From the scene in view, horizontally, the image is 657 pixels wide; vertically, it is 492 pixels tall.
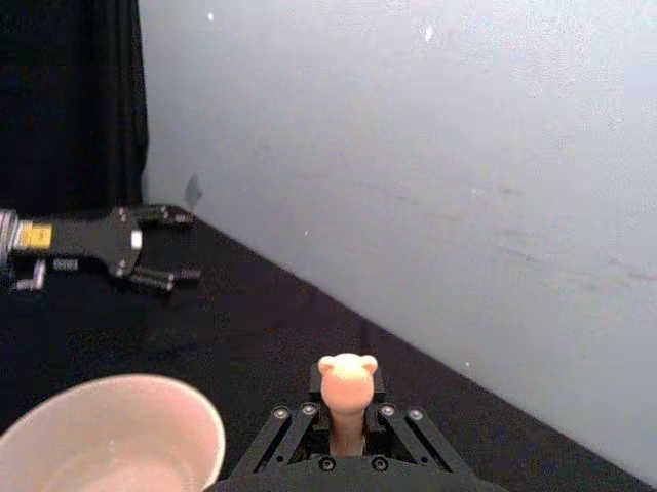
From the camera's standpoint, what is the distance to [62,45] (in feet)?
2.688

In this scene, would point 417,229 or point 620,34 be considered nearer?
point 620,34

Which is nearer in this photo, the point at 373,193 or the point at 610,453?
the point at 610,453

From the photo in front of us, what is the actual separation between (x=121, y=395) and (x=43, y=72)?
814 mm

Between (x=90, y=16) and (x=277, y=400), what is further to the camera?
(x=90, y=16)

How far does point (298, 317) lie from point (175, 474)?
0.887 feet

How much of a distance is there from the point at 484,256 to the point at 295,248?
0.307 metres

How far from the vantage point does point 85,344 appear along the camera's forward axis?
43.4cm

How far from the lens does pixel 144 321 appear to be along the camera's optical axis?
1.601ft

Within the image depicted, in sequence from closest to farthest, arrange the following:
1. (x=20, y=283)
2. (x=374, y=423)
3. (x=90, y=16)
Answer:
(x=374, y=423), (x=20, y=283), (x=90, y=16)

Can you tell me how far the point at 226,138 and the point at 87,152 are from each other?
0.413 meters

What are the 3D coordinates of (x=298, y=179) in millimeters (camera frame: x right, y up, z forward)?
(-42, 102, 619)

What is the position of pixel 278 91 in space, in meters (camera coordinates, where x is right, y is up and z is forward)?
(-0.071, 0.235, 0.611)

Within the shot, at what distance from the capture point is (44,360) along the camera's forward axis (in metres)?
0.404

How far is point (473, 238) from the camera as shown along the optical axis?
445 millimetres

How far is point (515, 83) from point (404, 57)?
0.132m

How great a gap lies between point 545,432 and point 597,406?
0.181 feet

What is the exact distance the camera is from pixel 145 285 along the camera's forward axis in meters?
0.355

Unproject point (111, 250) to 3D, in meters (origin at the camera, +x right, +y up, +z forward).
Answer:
(-0.191, -0.004, 0.357)

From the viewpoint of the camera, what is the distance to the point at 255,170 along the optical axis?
687 millimetres

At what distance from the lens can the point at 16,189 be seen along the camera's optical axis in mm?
857

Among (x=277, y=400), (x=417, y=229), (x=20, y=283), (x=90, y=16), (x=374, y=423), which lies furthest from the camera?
(x=90, y=16)

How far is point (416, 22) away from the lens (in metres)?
0.441
